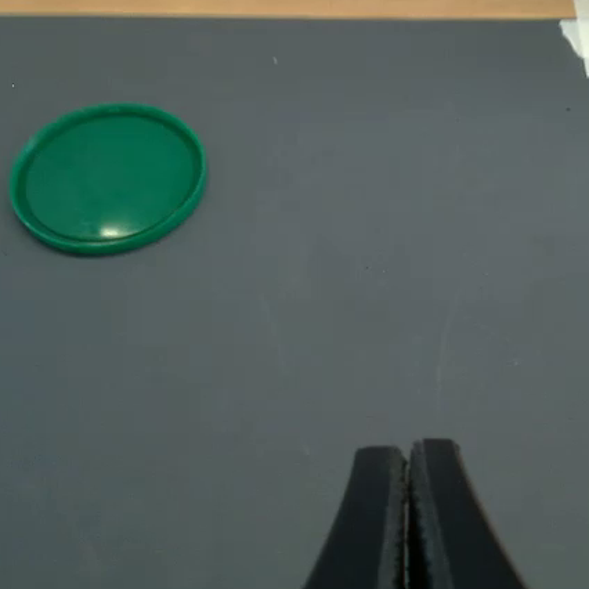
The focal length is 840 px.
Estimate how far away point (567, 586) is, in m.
0.294
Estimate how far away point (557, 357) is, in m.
0.343
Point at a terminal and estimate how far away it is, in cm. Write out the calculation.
Location: (109, 179)
Edge pixels: (10, 179), (206, 179)
Size in pixels = 206 - 10 = 196 px
Actual size ≈ 8.8 cm
Distance = focal length * actual size / size in pixels = 840 * 8.8 / 196 = 37.7 cm
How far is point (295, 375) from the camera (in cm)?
33.8
